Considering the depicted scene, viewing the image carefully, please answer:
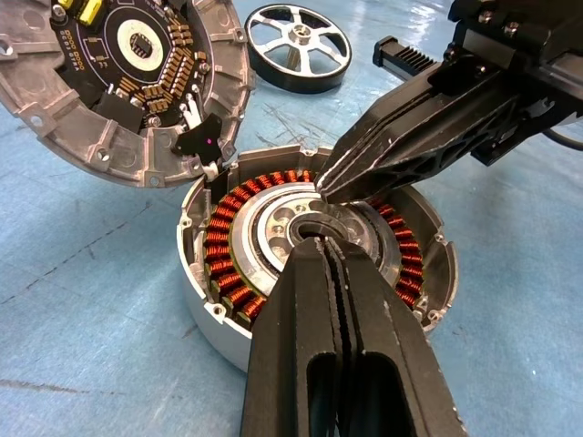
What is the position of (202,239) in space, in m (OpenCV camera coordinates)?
(-0.030, 0.007, 0.121)

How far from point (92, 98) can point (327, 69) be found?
0.737 ft

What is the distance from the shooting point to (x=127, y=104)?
110mm

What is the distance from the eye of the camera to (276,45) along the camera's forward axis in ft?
0.82

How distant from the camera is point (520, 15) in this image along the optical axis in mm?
108

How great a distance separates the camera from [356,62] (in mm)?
315

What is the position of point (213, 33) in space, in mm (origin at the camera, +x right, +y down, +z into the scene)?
(-29, -70, 133)

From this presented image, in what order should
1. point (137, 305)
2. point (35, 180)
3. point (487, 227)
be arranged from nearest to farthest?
point (137, 305)
point (35, 180)
point (487, 227)

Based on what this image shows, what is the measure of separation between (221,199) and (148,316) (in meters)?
0.05

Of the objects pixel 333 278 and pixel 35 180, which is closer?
pixel 333 278

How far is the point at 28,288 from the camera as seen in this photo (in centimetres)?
12.3

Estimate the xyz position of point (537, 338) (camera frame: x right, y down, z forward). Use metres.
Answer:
(0.099, 0.048, 0.141)

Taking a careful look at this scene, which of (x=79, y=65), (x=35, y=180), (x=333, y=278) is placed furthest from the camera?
(x=35, y=180)

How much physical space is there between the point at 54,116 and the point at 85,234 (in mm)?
64

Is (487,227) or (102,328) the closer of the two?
(102,328)

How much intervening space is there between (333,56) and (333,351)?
0.831 ft

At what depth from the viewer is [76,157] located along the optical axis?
3.77 inches

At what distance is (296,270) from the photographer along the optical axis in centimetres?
7.8

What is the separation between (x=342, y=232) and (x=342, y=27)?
0.33 m

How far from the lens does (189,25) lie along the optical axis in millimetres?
130

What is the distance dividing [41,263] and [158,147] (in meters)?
0.06

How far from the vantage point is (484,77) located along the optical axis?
0.12 meters

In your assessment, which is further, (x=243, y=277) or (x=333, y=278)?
(x=243, y=277)
